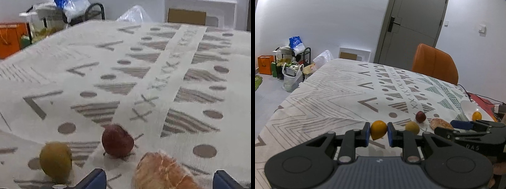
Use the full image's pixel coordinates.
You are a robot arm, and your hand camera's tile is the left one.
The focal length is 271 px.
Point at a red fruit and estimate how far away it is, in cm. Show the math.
Location: (117, 140)
Endpoints: (103, 132), (131, 151)
Span in pixels = √((131 - 103)² + (151 - 132)²) = 34 px
Physical span ≈ 2.6 cm
Distance from the camera = focal length · physical span / span in pixels = 271 · 2.6 / 34 = 20.7 cm
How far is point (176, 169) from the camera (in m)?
0.165
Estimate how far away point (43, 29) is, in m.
1.915
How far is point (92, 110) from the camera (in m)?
0.248
